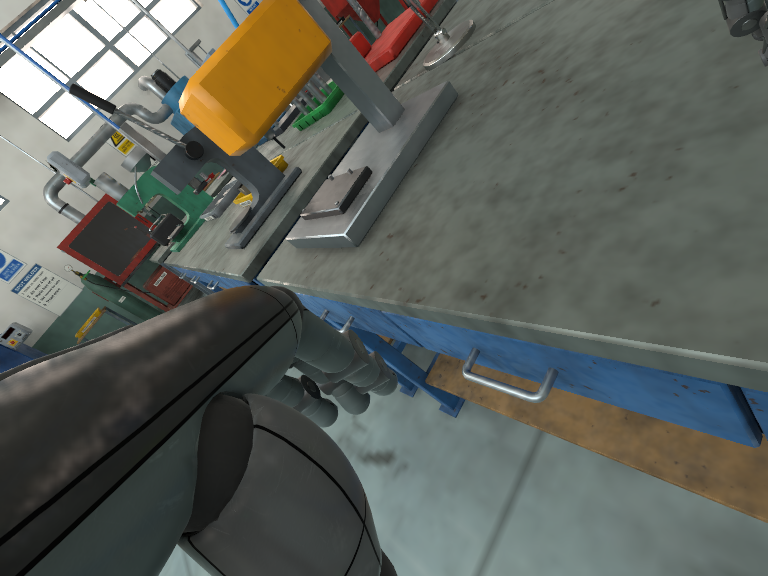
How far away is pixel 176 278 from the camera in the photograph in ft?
17.11

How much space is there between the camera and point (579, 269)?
39.2 cm

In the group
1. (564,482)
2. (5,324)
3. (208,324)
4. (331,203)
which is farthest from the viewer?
(5,324)

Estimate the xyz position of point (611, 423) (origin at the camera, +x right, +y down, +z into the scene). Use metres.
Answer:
(0.507, 0.302, 0.913)

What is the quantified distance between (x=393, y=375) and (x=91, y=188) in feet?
21.94

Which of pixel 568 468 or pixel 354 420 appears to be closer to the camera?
pixel 568 468

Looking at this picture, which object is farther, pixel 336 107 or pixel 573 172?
pixel 336 107

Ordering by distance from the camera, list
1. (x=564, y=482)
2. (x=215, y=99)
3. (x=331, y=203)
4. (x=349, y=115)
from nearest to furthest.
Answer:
(x=215, y=99) → (x=331, y=203) → (x=564, y=482) → (x=349, y=115)

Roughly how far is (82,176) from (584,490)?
2.85 meters

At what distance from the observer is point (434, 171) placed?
743 mm

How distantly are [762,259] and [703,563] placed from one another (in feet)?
2.89

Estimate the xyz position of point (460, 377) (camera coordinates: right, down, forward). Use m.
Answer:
(0.241, 0.282, 1.291)

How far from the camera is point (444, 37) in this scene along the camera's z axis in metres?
1.13

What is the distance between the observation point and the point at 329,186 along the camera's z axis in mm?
930

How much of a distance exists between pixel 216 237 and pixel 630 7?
5.962ft

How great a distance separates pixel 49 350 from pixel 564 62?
6712mm

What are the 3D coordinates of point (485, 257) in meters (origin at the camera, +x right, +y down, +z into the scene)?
(0.124, -0.037, 0.499)

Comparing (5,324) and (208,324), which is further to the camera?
(5,324)

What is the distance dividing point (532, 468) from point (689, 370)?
1.01m

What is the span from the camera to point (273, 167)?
1.51 m

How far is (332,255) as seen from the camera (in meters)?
0.84

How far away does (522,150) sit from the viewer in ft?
1.92

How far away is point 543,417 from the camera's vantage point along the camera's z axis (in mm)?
1029
